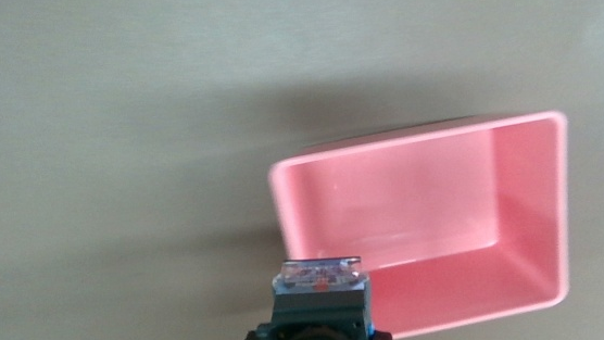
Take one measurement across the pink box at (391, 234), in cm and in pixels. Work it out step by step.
Physical span: about 15.4 cm
Edges: (288, 254), (565, 201)
Apparent span = sqrt((565 - 288)^2 + (254 - 201)^2) = 282 px
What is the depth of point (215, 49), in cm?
24.9
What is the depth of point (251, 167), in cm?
27.1
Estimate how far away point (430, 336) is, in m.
0.323
